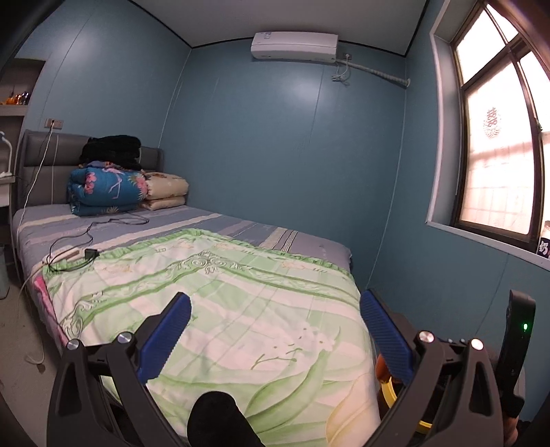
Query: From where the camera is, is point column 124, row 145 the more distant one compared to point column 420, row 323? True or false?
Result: true
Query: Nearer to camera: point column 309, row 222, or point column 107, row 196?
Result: Point column 107, row 196, I think.
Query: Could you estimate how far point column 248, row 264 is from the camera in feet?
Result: About 2.9 ft.
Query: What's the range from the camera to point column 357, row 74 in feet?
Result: The camera is 5.1 ft from point column 357, row 74.
